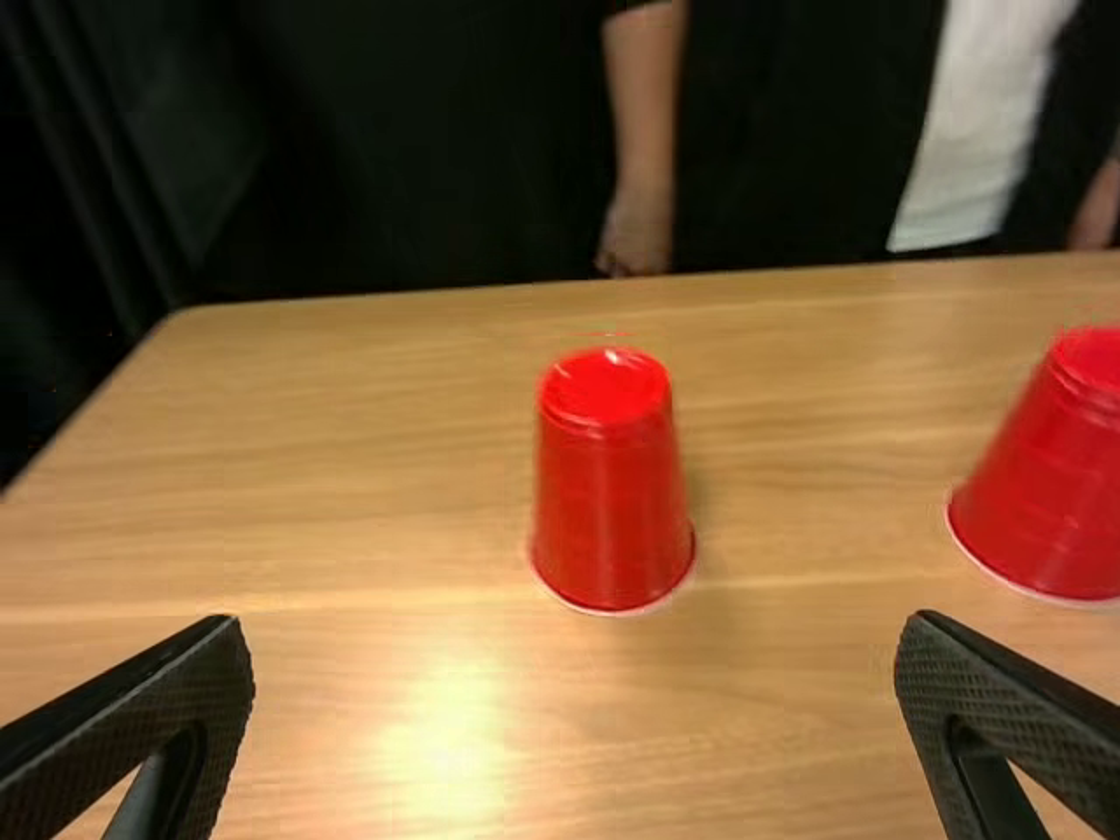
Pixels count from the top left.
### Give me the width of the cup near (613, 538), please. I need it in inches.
2.8 inches

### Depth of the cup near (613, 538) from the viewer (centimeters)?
32.8 centimeters

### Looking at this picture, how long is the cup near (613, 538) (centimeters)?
13.5 centimeters

